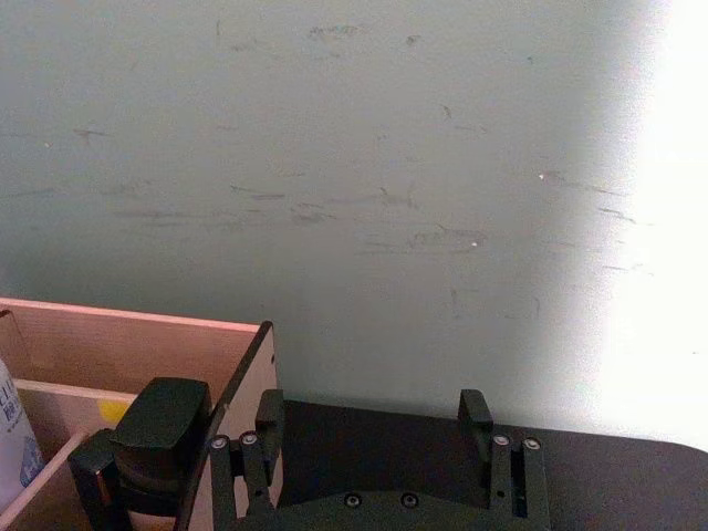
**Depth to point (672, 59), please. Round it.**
0.25 metres

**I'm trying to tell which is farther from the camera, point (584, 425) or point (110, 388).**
point (584, 425)

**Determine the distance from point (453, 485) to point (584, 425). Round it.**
0.14 metres

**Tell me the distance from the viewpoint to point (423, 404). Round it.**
0.38 metres

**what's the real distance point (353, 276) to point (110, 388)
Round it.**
0.18 metres

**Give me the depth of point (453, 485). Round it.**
0.31 metres

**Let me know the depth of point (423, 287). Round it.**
0.33 metres

